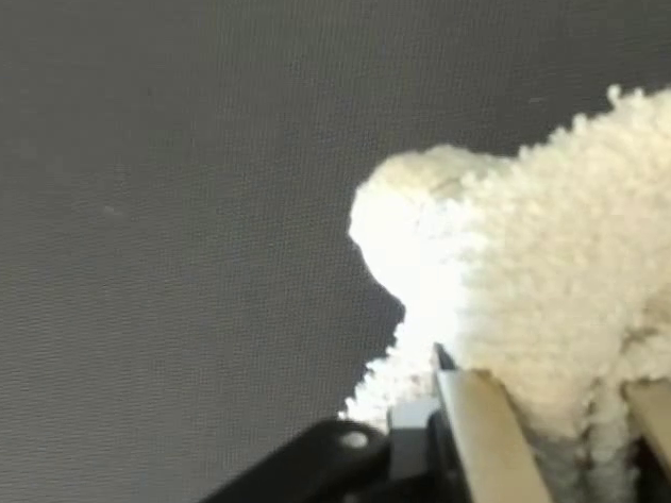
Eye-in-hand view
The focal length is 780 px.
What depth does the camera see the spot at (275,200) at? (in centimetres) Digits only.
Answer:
27
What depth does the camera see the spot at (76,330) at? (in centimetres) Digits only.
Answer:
31
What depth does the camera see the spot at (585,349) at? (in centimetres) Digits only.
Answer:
12
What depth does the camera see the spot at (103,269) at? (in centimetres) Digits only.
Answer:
29
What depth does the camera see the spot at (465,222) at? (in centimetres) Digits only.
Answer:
13
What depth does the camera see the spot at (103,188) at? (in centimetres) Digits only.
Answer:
28
